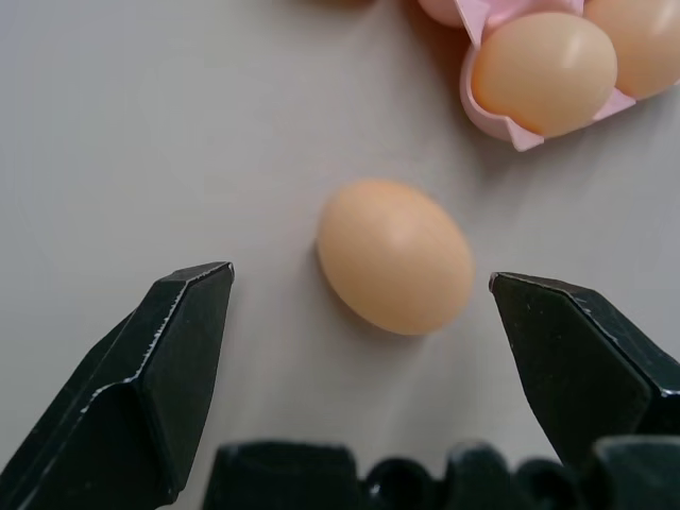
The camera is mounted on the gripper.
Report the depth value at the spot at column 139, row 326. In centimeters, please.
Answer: 6.5 cm
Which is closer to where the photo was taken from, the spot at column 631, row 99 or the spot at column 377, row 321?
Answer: The spot at column 377, row 321
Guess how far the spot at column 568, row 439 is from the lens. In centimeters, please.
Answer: 7.1 cm
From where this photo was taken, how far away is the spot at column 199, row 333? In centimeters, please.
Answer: 7.6 cm
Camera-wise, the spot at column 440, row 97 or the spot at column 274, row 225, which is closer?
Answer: The spot at column 274, row 225
